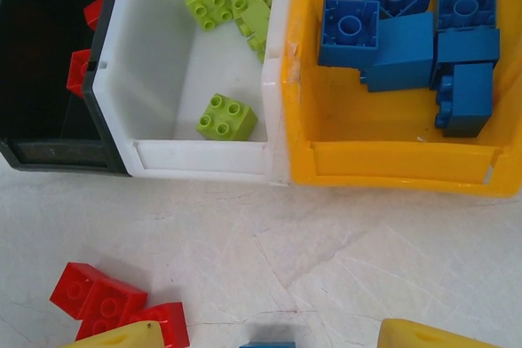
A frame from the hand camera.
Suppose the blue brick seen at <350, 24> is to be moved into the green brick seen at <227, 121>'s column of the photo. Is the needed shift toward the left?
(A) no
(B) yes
(B)
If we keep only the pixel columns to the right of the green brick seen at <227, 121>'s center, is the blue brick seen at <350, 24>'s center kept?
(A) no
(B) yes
(B)
